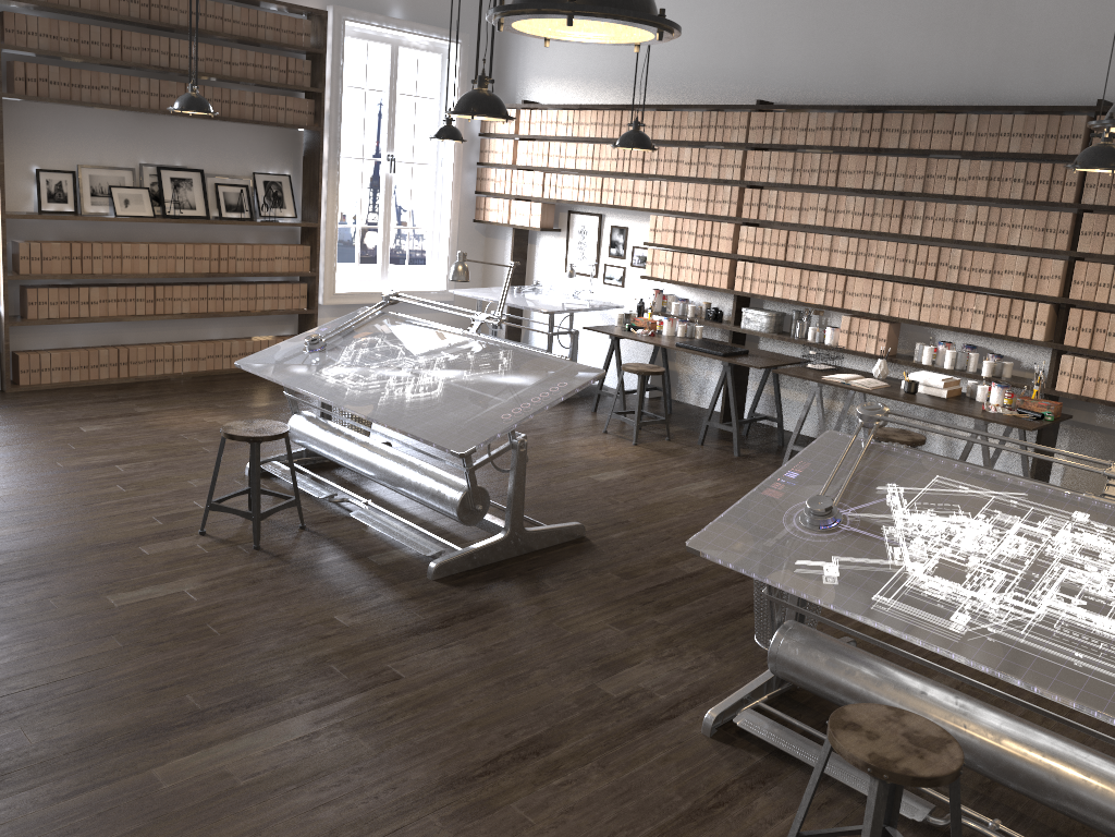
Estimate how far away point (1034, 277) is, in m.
5.821
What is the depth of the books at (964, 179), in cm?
609.9
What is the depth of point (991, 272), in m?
6.002
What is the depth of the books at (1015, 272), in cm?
594.7
